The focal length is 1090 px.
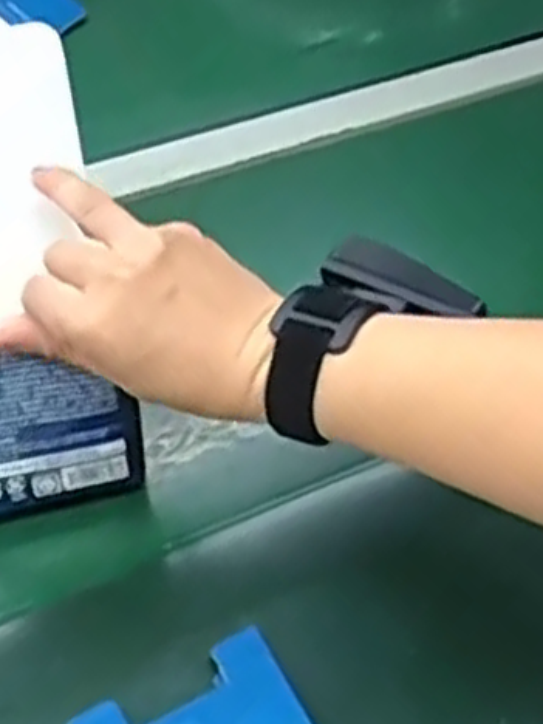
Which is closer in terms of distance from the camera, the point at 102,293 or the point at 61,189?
the point at 102,293

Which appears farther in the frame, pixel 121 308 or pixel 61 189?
pixel 61 189

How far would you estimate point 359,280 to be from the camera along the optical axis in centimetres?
43.9

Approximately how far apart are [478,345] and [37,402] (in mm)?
191

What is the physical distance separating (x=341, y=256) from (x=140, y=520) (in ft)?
0.535

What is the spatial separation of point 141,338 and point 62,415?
80 mm

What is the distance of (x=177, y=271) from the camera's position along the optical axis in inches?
16.09

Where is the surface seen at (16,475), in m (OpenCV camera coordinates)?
(-0.109, 0.048, 0.474)

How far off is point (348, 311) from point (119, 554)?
0.185m

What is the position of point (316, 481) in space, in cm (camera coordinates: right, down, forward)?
(2.1, 5.5, 50.7)

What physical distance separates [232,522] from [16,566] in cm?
9.9

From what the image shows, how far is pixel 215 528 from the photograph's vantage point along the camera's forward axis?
51.6 cm

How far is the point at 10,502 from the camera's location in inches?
18.91

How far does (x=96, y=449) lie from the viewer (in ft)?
1.565

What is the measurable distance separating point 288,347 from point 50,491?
0.143 meters

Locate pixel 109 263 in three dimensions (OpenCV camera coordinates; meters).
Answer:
(-0.060, -0.037, 0.405)

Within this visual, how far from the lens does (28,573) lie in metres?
0.503

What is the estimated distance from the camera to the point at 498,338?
1.208 feet

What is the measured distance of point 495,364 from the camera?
359 millimetres

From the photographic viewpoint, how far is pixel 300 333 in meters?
0.401
